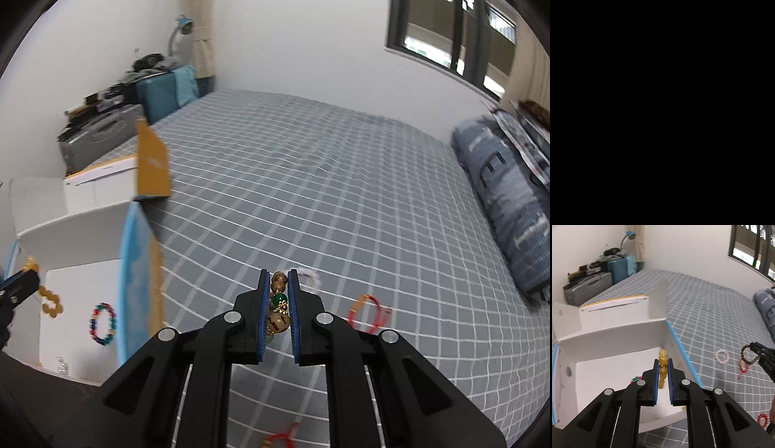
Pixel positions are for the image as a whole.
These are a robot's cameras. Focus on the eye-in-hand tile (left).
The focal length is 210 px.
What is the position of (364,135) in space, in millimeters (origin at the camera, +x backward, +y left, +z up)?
(-773, -347, 367)

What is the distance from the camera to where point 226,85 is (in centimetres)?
106.9

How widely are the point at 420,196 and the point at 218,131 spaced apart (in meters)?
0.746

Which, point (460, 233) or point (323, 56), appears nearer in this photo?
point (460, 233)

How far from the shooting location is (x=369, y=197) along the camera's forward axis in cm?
50.5

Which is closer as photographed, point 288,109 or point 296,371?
point 296,371

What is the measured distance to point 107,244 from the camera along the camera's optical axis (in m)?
0.263

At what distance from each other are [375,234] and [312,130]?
21.74 inches

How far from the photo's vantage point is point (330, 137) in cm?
75.1

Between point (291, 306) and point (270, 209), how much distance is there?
1.162ft

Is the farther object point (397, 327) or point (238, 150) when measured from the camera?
point (238, 150)

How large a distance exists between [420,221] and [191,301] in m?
0.529

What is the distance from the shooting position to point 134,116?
28.48 inches

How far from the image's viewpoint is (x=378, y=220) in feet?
1.458

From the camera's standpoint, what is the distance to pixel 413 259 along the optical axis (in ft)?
1.188

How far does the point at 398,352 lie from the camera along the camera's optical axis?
5.4 cm

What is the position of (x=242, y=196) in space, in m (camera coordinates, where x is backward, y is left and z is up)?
(-0.459, 0.084, 0.061)
